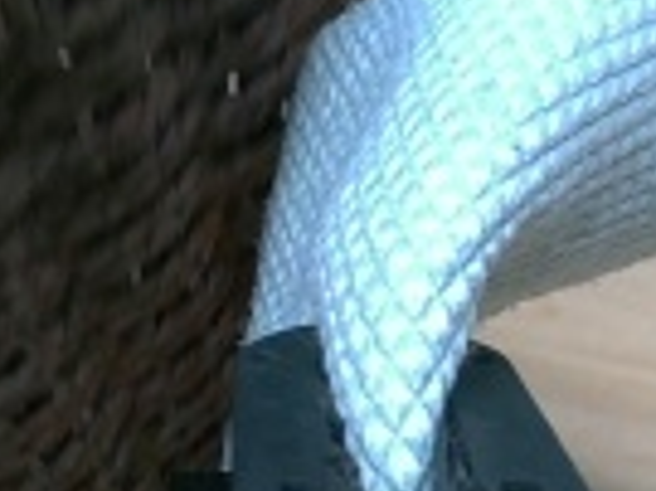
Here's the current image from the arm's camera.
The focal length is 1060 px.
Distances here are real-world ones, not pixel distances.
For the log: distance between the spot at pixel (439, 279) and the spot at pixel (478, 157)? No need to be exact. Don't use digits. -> one centimetre
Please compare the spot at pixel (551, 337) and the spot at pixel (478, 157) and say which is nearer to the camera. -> the spot at pixel (478, 157)
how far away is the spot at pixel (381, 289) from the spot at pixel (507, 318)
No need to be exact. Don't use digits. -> fourteen centimetres
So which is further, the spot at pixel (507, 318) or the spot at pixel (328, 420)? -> the spot at pixel (507, 318)
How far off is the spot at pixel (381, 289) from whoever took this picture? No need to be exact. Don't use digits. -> nine centimetres
